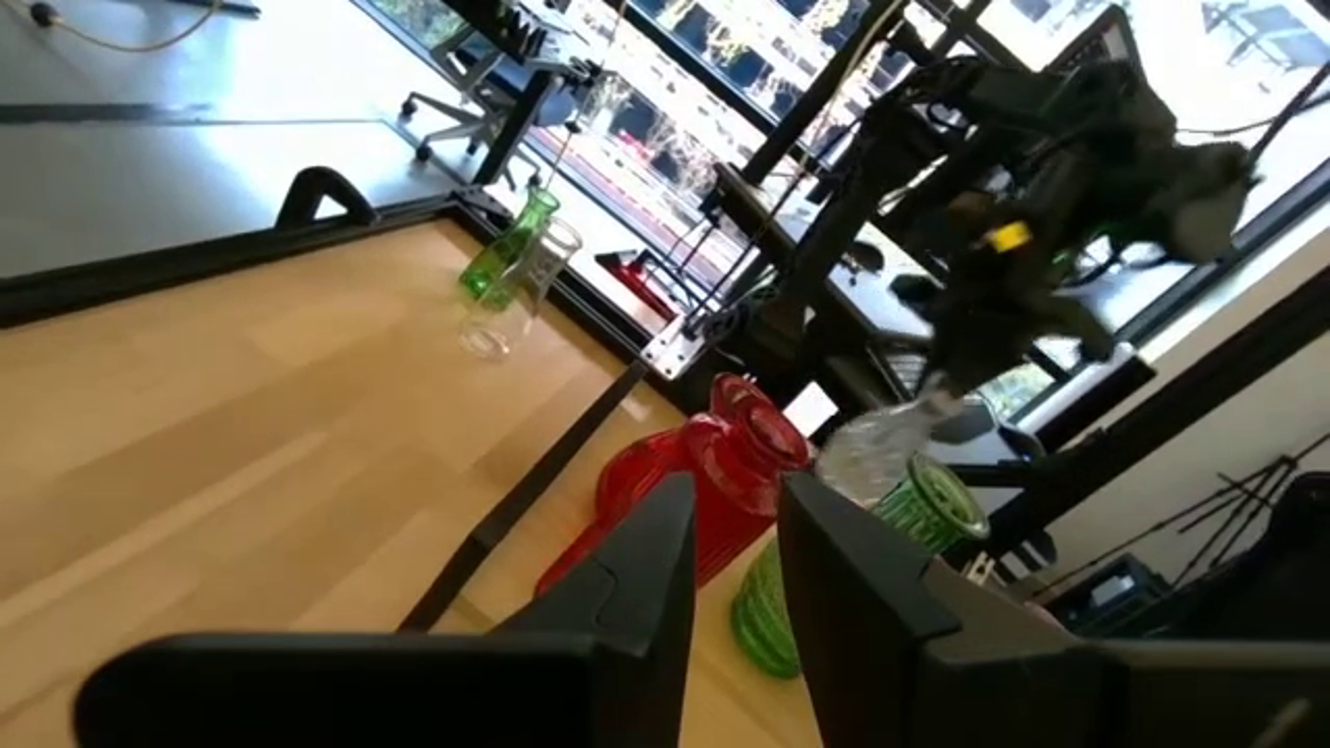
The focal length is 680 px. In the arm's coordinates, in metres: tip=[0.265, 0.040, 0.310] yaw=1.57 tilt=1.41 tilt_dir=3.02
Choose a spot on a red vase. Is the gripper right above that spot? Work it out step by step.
Red vase: pixel (736, 445)
Spot straight below the gripper: below the image
Error right in the image ≈ 0.055 m
Error up in the image ≈ 0.113 m
Image right, in the arm's axes = (cos(yaw), sin(yaw)) = (cos(1.57), sin(1.57)) = (0.001, 1.000)
Image up, in the arm's axes = (-sin(yaw), cos(yaw)) = (-1.000, 0.001)
Move = error right × image right + error up × image up = 0.055 × (0.001, 1.000) + 0.113 × (-1.000, 0.001) = (-0.113, 0.055) m
Goal = tip + move = (0.265, 0.040) + (-0.113, 0.055) = (0.152, 0.095) m
Length of the move = √((-0.113)² + 0.055²) = 0.126 m
Lined up (within 0.02 m)? 0.126 ≥ 0.02, so no
